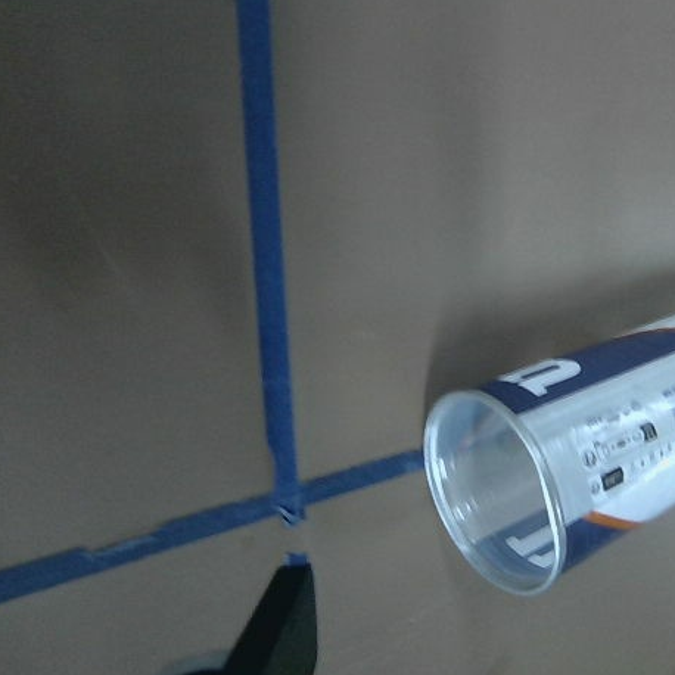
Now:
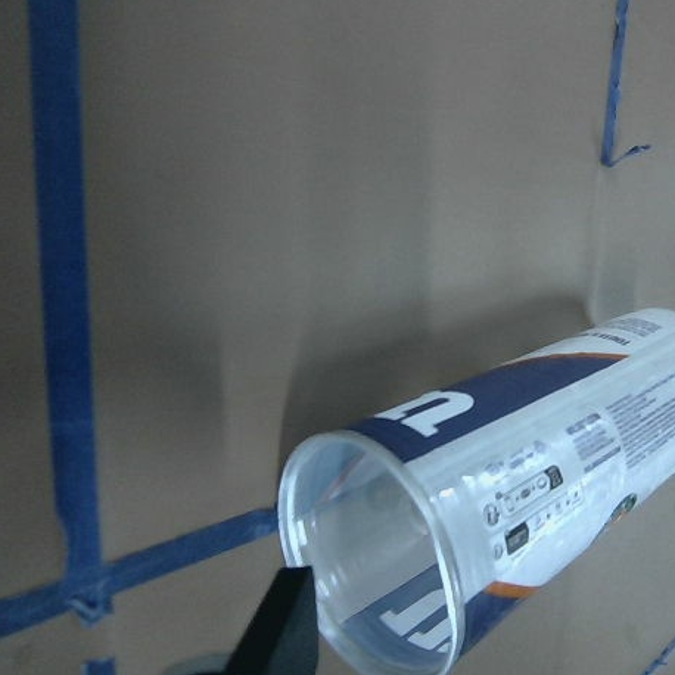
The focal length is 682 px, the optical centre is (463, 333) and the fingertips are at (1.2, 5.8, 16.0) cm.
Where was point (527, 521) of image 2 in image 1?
[622, 466]
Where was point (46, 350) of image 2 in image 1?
[259, 329]
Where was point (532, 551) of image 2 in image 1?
[627, 491]
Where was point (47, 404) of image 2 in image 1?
[260, 368]
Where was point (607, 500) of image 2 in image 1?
out of view
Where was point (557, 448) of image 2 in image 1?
[653, 408]
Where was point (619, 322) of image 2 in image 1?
out of view
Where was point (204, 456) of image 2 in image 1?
[367, 407]
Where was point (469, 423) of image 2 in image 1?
[575, 386]
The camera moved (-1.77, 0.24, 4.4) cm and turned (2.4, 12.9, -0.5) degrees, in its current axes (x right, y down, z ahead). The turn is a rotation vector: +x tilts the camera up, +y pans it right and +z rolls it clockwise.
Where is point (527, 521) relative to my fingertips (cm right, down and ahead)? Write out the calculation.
Match in image 1: (622, 466)
Lens distortion: small
Corrected for the turn = (622, 466) rotated by (-2.4, -12.9, 0.5) degrees = (465, 493)
Disparity in x = 465 − 527 = -62 px
Pixels from centre = 465 − 463 = 2 px
Depth = (focal length × move right − pixels from centre × move ahead) / disparity = (682 × (-1.77) − 2 × 4.4) / (-62) = (-1207.14 − 8.8) / (-62) = -1215.94 / (-62) = 19.6 cm
Right of the camera = (x − centre x) × depth / focal length = (527 − 463) × 19.6 / 682 = 1.8 cm
Down from the camera = (y − centre y) × depth / focal length = (521 − 333) × 19.6 / 682 = 5.4 cm
From the fingertips = (right, down, depth) − fingertips = (1.8, 5.4, 19.6) − (1.2, 5.8, 16.0) = (0.6, -0.4, 3.6) cm
Between the fingers? no
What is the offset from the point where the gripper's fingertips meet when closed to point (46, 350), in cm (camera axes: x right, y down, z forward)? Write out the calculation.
Match in image 1: (259, 329)
Lens distortion: small
Corrected for the turn = (259, 329) rotated by (-2.4, -12.9, 0.5) degrees = (76, 356)
Disparity in x = 76 − 46 = 30 px
Pixels from centre = 76 − 463 = -387 px
Depth = (focal length × move right − pixels from centre × move ahead) / disparity = (682 × (-1.77) − (-387) × 4.4) / 30 = (-1207.14 − (-1702.8)) / 30 = 495.66 / 30 = 16.5 cm
Right of the camera = (x − centre x) × depth / focal length = (46 − 463) × 16.5 / 682 = -10.1 cm
Down from the camera = (y − centre y) × depth / focal length = (350 − 333) × 16.5 / 682 = 0.4 cm
From the fingertips = (right, down, depth) − fingertips = (-10.1, 0.4, 16.5) − (1.2, 5.8, 16.0) = (-11.3, -5.4, 0.5) cm
Between the fingers? no
